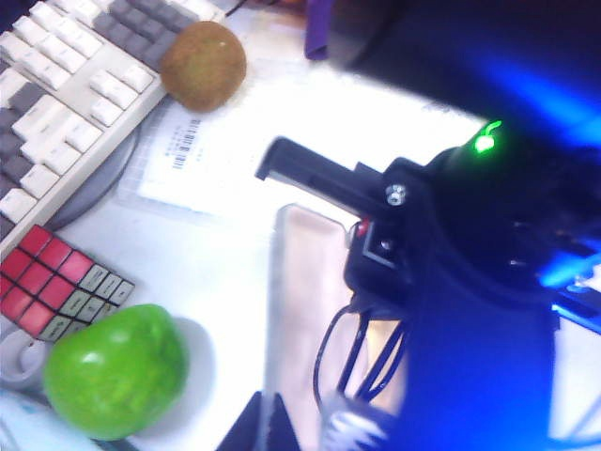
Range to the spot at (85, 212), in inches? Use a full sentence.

The estimated depth of the spot at (85, 212) from the camera is 14.0 in.

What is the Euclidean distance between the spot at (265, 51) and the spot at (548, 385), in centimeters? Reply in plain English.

Straight-line distance, the spot at (265, 51) to the spot at (548, 385): 34.7 cm.

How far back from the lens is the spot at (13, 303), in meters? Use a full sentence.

Looking through the camera, the spot at (13, 303) is about 0.270 m away.

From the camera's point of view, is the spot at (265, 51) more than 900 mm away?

No

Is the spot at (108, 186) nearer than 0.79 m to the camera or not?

Yes

